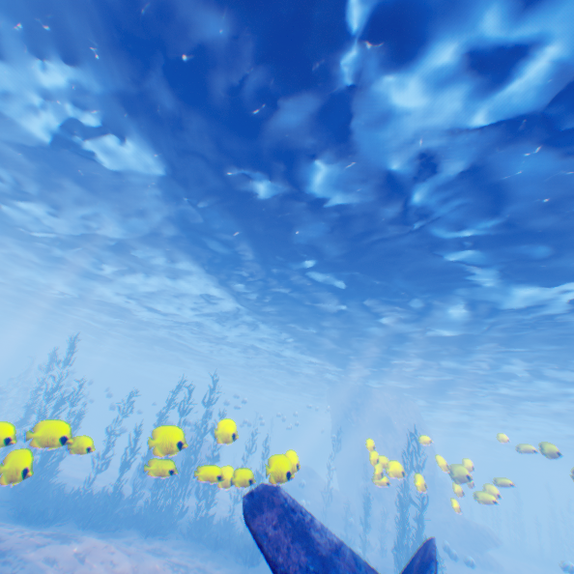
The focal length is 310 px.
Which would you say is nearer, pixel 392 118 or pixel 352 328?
pixel 392 118

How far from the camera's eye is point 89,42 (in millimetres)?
7626

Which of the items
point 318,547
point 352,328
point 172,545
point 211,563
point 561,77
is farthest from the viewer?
point 352,328

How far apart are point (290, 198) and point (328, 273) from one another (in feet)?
16.6

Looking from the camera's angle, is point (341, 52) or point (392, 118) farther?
point (392, 118)

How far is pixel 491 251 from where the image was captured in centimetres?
1109

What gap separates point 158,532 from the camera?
1521 centimetres

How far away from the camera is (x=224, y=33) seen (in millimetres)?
6793

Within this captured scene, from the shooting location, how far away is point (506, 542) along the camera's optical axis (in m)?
45.1

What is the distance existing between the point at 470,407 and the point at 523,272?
86.4ft

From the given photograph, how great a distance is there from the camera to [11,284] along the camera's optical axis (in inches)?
1138

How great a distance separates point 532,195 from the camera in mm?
8695

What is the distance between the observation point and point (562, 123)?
6887 millimetres

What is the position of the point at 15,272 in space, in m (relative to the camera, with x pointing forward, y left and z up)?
(25.49, 22.17, 1.18)

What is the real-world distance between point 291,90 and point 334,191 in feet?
11.4

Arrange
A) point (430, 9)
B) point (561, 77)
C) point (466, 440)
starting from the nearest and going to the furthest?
point (430, 9) → point (561, 77) → point (466, 440)

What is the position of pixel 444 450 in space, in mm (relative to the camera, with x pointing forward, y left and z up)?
(77519, -39152, -40721)

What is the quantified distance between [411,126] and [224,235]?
877 centimetres

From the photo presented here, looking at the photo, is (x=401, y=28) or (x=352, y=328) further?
(x=352, y=328)

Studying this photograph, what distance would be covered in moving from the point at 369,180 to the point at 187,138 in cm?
580

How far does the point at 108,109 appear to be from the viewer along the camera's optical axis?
928cm

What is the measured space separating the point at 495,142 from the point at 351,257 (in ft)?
21.7

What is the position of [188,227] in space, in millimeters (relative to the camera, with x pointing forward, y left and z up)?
(14000, 4440, 2709)
